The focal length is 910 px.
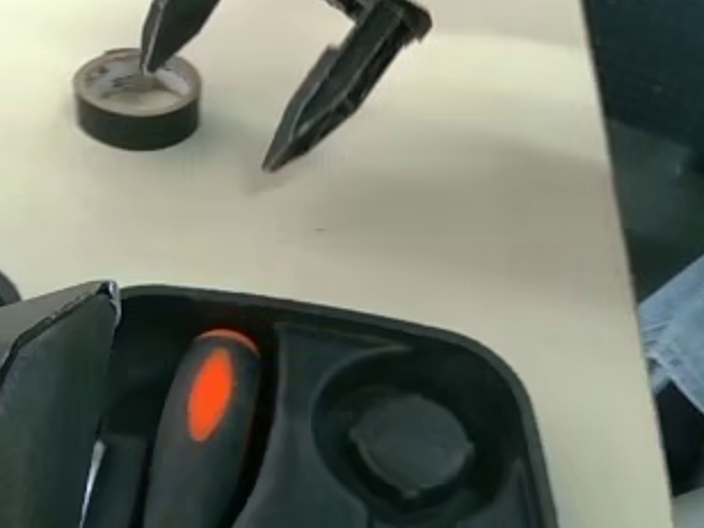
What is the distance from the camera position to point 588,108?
43.0 centimetres

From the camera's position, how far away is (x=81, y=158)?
13.61 inches

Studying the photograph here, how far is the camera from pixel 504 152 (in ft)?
1.28

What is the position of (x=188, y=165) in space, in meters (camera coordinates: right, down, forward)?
(-0.063, -0.038, 0.353)

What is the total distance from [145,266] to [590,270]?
0.545 feet

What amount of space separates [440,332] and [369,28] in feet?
0.40

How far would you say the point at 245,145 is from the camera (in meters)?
0.37

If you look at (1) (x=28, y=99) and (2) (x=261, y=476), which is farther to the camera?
(1) (x=28, y=99)

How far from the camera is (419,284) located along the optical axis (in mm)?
326

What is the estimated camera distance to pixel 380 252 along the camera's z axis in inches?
13.20

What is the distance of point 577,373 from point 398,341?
0.237 feet

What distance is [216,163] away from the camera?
0.36 meters

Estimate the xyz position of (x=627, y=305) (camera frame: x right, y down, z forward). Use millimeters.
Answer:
(102, 15, 336)

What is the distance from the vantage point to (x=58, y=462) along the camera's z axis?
0.275 ft

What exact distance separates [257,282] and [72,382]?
226mm

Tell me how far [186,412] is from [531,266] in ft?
0.51

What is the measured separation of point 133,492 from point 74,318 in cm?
15.9

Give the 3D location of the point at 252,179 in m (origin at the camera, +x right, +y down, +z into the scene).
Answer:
(-0.038, -0.033, 0.353)

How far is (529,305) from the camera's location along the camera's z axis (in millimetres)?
328
